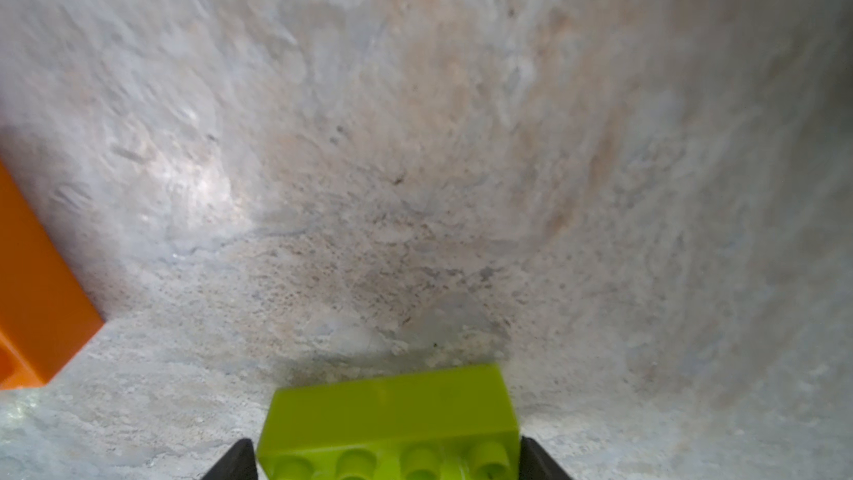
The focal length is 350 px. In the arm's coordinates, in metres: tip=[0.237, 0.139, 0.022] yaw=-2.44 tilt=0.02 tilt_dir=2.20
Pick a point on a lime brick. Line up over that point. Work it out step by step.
Lime brick: pixel (393, 411)
Spot straight below the gripper: (382, 453)
Gap right in the image ~ 0.003 m
Gap up in the image ~ 0.016 m
Image right, in the arm's axes = (cos(yaw), sin(yaw)) = (cos(-2.44), sin(-2.44)) = (-0.764, -0.645)
Image up, in the arm's axes = (-sin(yaw), cos(yaw)) = (0.645, -0.764)
Move = gap right * image right + gap up * image up = 0.003 * (-0.764, -0.645) + 0.016 * (0.645, -0.764) = (0.008, -0.014) m
New position = tip + move = (0.237, 0.139) + (0.008, -0.014) = (0.245, 0.125) m
Length of the move = sqrt(0.008**2 + (-0.014)**2) = 0.016 m
Already lined up (within 0.02 m)? 0.016 < 0.02, so yes
